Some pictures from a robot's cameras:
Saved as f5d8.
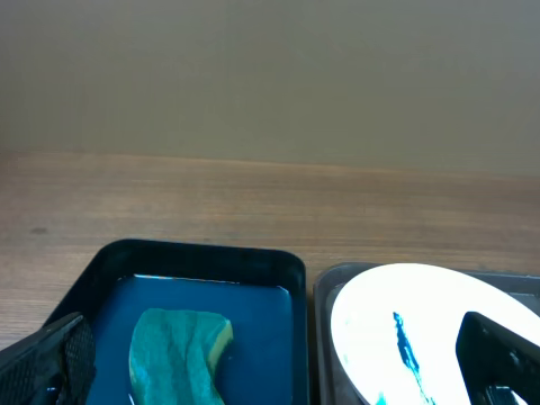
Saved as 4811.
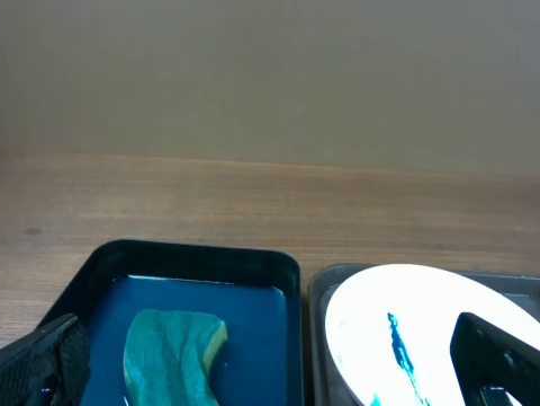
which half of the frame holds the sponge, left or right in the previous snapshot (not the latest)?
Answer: left
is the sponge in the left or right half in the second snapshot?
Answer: left
